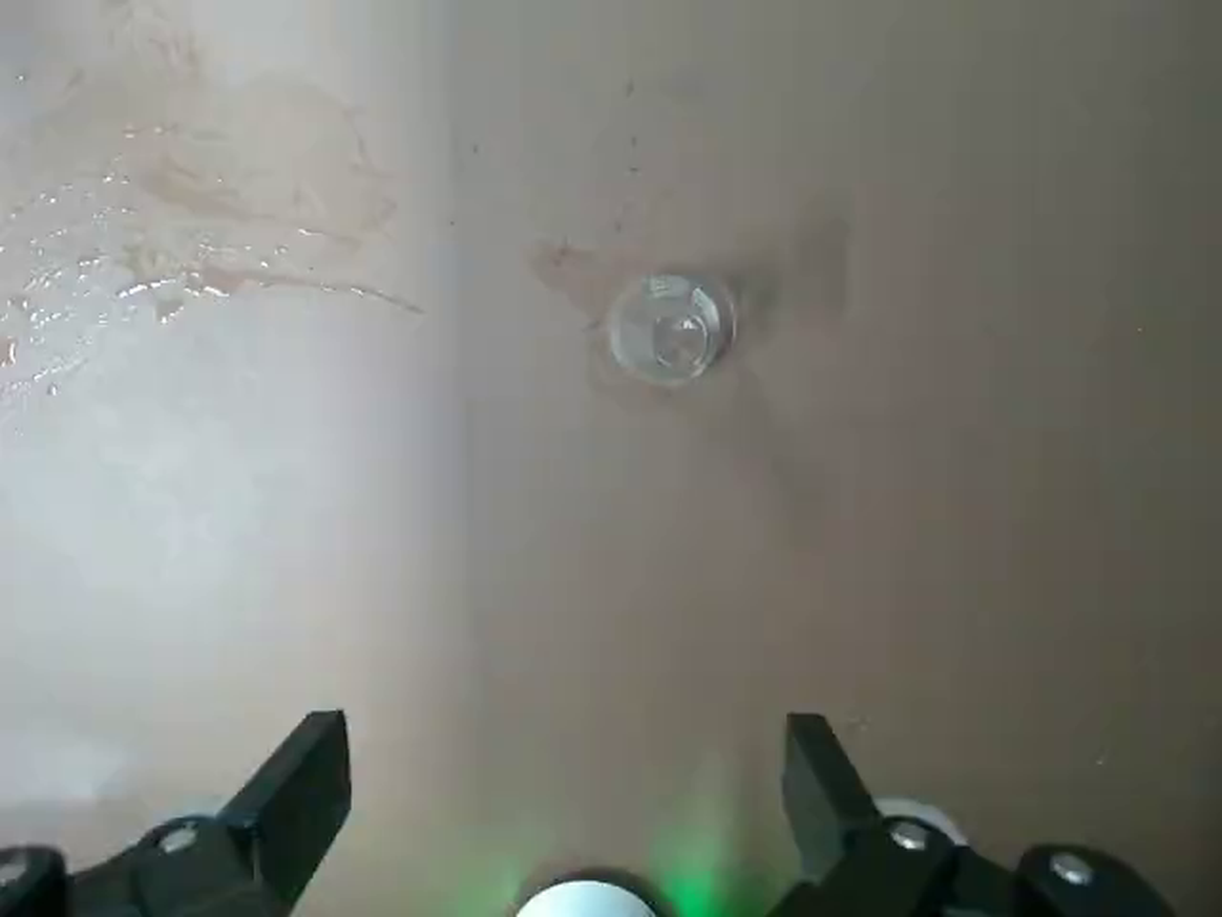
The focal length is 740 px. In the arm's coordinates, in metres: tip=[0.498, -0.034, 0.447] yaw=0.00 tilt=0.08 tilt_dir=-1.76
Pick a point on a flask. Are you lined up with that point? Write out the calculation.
Flask: pixel (669, 329)
Spot straight below the gripper: (612, 424)
Gap right in the image: about 0.045 m
Gap up in the image: about 0.075 m
Image right, in the arm's axes = (cos(yaw), sin(yaw)) = (cos(0.00), sin(0.00)) = (1.000, 0.000)
Image up, in the arm's axes = (-sin(yaw), cos(yaw)) = (0.000, 1.000)
Move = gap right * image right + gap up * image up = 0.045 * (1.000, 0.000) + 0.075 * (0.000, 1.000) = (0.045, 0.075) m
New position = tip + move = (0.498, -0.034) + (0.045, 0.075) = (0.543, 0.041) m
Length of the move = sqrt(0.045^2 + 0.075^2) = 0.087 m
Lined up (within 0.02 m)? 0.087 >= 0.02, so no
